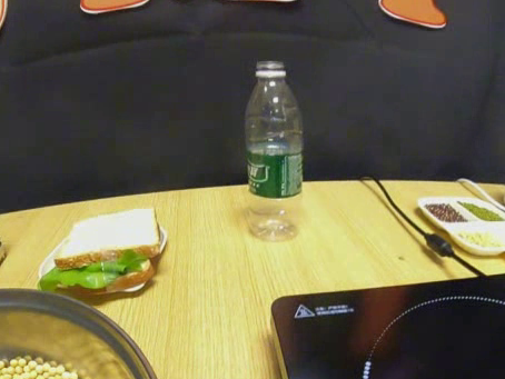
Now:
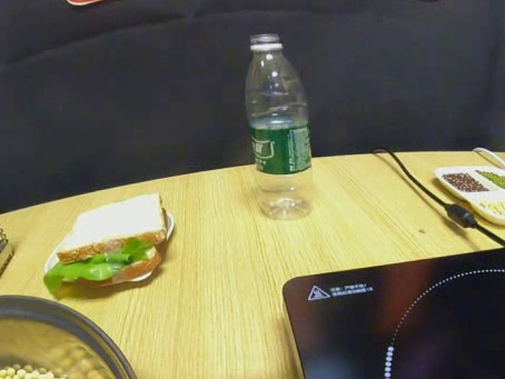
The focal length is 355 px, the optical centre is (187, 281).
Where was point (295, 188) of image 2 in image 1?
[284, 212]
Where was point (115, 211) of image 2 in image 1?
[110, 222]
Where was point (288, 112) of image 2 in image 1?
[285, 139]
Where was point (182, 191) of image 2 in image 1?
[175, 207]
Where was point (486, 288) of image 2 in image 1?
[458, 313]
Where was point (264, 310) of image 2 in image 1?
[251, 326]
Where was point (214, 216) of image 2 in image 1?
[204, 233]
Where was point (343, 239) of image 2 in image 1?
[326, 262]
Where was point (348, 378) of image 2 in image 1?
out of view
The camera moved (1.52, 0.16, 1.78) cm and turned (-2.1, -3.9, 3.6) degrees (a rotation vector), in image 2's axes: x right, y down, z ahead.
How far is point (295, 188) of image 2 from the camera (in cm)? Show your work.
In image 1: (284, 212)
Lens distortion: too large to triangulate
Depth by eye ~ 35.4 cm
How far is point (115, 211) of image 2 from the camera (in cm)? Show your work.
In image 1: (110, 222)
Lens distortion: too large to triangulate
Depth by eye ~ 40.4 cm
